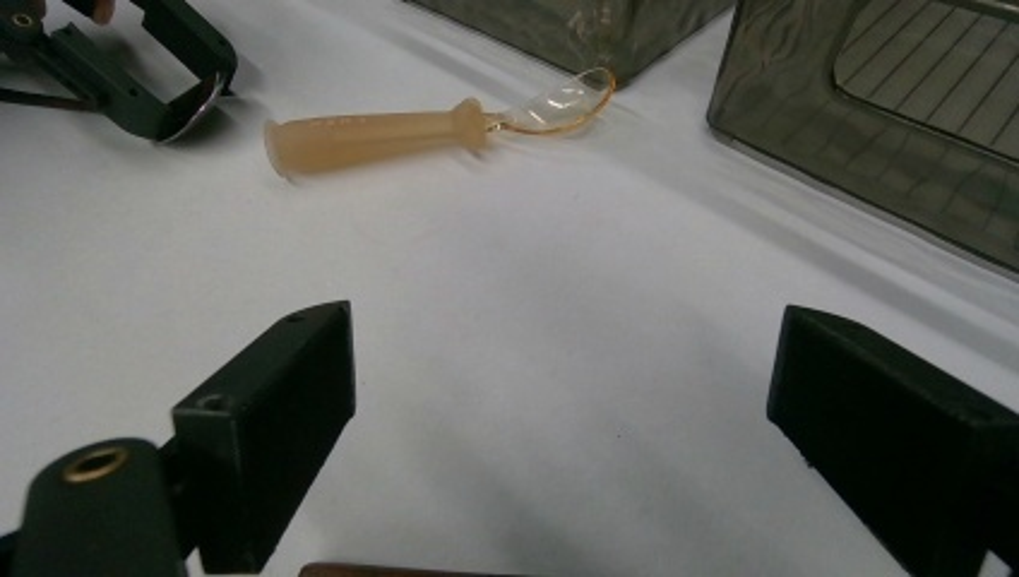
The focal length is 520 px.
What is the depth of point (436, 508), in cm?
12.3
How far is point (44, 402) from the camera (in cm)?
14.9
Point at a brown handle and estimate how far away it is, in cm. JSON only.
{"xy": [313, 145], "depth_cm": 18.9}
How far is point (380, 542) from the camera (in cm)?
12.0
